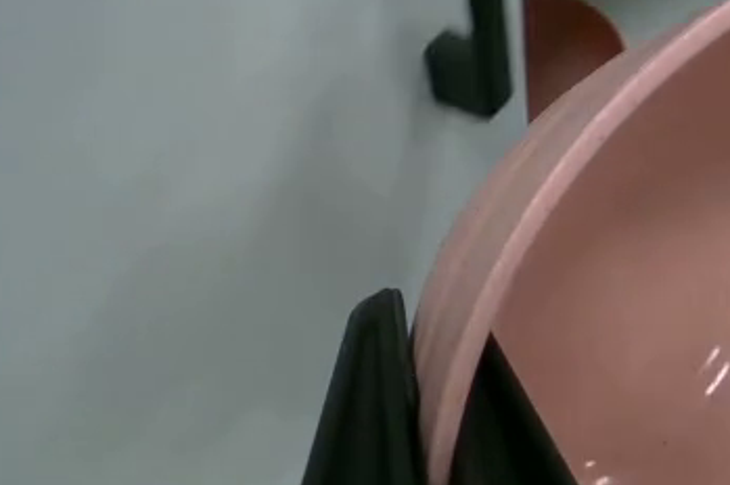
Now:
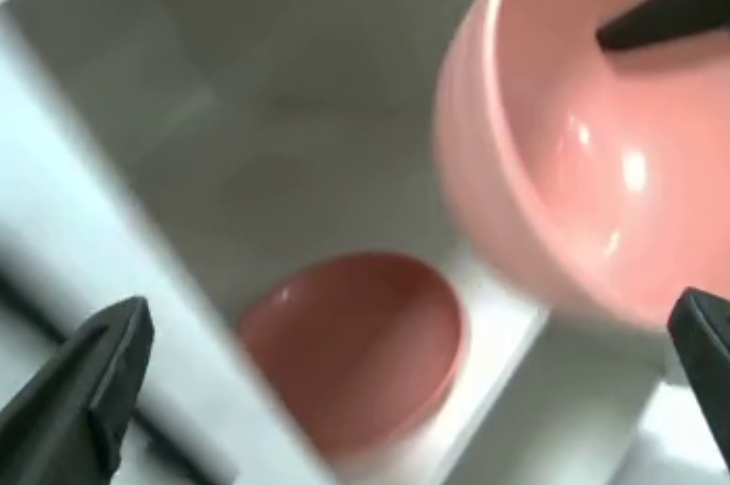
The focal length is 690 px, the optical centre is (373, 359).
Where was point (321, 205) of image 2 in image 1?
out of view
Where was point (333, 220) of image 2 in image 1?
out of view
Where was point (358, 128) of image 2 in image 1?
out of view
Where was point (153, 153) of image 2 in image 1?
out of view
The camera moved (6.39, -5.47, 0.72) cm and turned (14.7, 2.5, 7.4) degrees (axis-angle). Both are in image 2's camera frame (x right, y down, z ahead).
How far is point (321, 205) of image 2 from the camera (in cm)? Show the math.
Same point in image 1: out of view, so can't triangulate
Depth by eye ≈ 58.2 cm
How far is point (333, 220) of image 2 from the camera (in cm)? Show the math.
Same point in image 1: out of view, so can't triangulate
Depth by eye ≈ 56.4 cm
